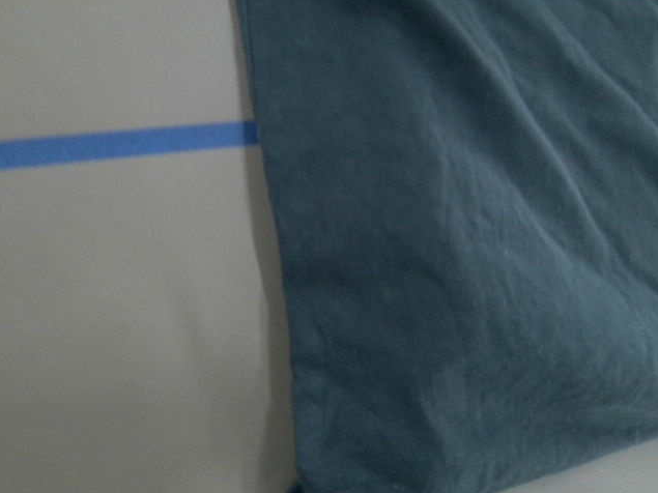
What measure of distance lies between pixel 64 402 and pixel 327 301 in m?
0.091

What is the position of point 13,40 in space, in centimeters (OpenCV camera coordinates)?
(-10.7, -7.0, 16.3)

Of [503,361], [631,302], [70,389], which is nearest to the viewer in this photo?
[70,389]

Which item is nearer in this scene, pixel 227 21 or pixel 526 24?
pixel 227 21

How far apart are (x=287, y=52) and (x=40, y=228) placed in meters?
0.109

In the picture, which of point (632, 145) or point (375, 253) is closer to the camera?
point (375, 253)

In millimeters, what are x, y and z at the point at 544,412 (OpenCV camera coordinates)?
(85, 66, 190)

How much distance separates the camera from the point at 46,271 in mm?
155

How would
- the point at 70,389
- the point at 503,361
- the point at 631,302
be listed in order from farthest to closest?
the point at 631,302
the point at 503,361
the point at 70,389

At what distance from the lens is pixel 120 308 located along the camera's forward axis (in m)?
0.160

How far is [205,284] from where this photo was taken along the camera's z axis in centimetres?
16.9

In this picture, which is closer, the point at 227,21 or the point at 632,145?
the point at 227,21

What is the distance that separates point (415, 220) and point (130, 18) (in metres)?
0.127

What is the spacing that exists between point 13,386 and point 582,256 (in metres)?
0.217

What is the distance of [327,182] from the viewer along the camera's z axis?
0.179 metres

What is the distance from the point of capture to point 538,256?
0.189 m

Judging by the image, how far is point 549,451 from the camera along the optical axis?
19.7 centimetres

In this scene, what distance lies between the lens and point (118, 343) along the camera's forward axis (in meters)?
0.158

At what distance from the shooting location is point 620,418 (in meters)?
0.206

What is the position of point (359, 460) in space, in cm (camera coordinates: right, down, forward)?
(1.1, 7.6, 17.1)

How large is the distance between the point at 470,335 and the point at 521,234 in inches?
1.87

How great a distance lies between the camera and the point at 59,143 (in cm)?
16.2

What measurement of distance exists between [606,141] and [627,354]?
9.9 centimetres
